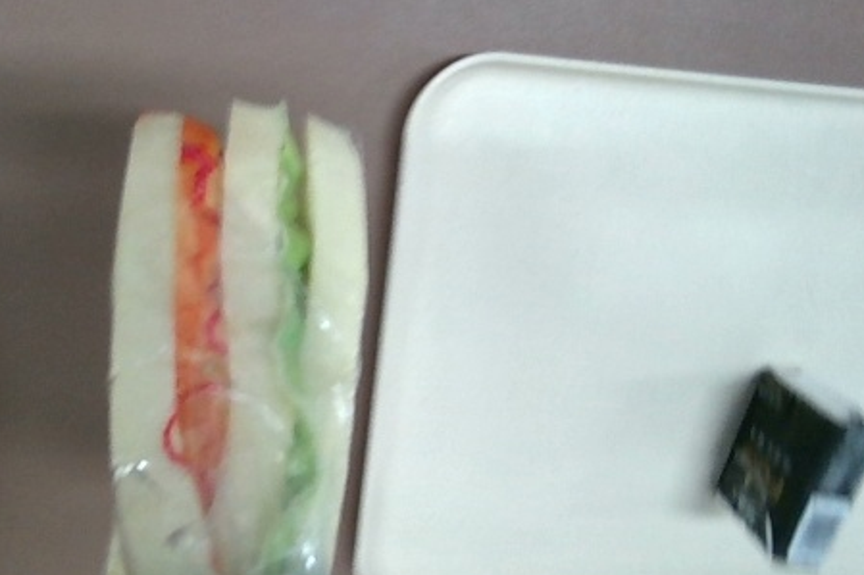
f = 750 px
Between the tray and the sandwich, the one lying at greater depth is the tray.
